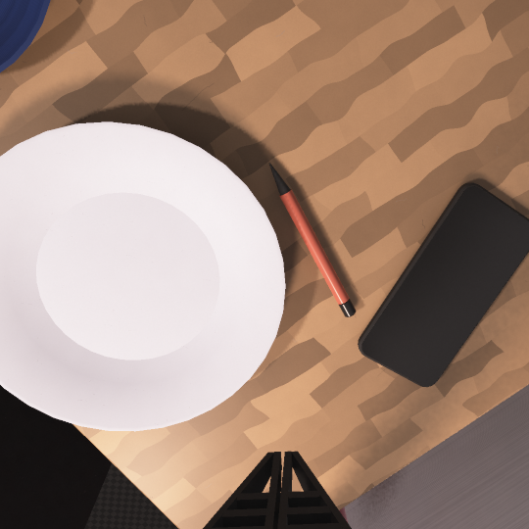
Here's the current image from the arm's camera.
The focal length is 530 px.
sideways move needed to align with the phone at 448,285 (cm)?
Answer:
11.0 cm to the right
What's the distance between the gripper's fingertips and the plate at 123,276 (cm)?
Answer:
around 28.4 cm
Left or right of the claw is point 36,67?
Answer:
left
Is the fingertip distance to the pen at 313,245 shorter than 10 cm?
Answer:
no
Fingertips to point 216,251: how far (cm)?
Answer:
around 26.6 cm
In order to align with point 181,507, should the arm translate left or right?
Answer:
left
